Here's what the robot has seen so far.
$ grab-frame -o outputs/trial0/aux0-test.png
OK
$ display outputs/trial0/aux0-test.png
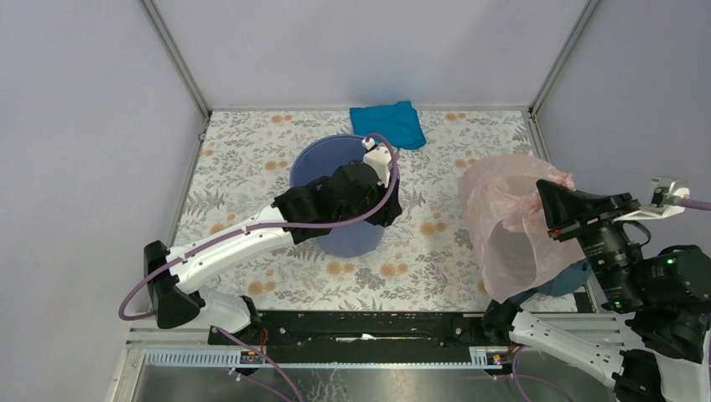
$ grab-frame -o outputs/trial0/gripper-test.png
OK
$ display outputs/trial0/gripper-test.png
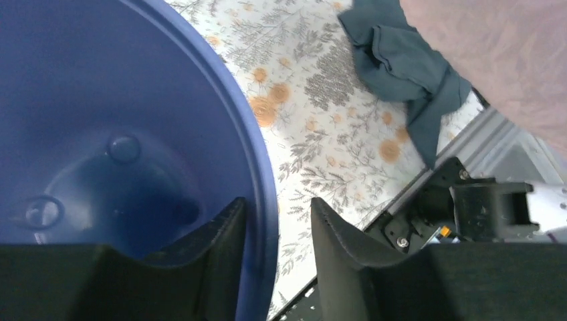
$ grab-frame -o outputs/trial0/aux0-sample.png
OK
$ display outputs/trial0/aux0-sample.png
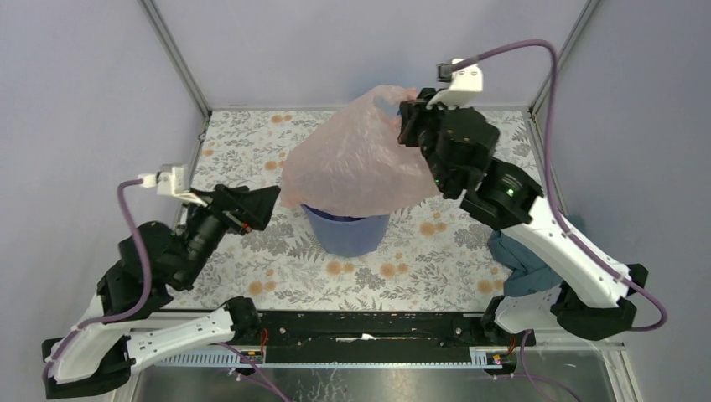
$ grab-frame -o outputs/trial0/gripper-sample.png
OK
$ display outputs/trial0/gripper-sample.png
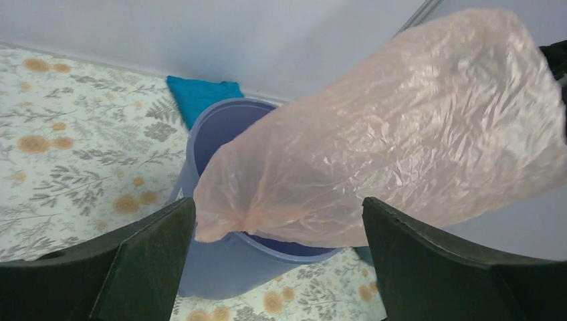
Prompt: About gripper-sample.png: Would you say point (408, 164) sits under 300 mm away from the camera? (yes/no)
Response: yes

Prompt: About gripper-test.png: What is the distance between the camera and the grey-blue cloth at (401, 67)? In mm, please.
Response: Its depth is about 437 mm.

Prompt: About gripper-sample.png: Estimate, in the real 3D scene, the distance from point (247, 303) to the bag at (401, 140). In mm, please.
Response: 437 mm or so.

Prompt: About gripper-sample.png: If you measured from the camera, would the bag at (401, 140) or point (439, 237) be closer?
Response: point (439, 237)

